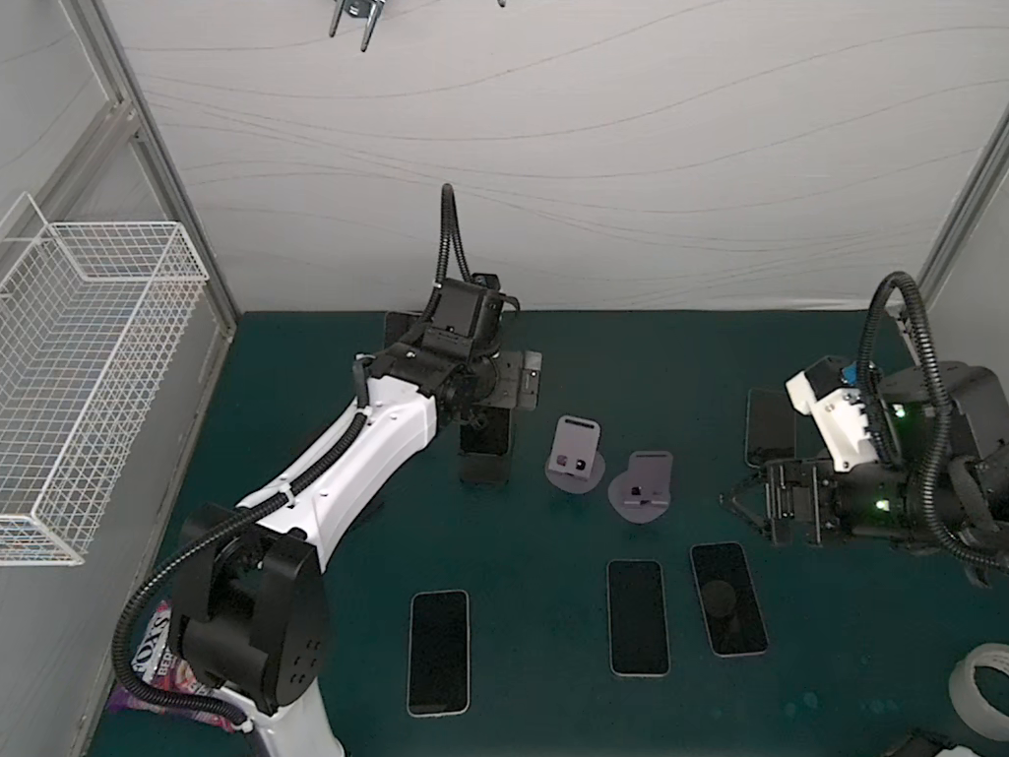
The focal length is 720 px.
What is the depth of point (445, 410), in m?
0.64
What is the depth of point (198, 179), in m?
1.06
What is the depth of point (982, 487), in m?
0.45
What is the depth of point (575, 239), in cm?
116.0
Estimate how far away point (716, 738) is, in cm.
81.8
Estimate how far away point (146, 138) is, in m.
0.98
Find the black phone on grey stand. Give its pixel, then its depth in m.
(637, 591), 0.935 m
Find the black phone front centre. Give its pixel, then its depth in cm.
(439, 686), 84.6 cm
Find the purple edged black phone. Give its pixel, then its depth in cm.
(729, 588), 95.0 cm
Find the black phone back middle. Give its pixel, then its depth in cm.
(481, 436), 100.9 cm
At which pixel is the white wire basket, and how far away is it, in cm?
(7, 433), 69.5 cm
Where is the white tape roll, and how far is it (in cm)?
(963, 693), 81.3 cm
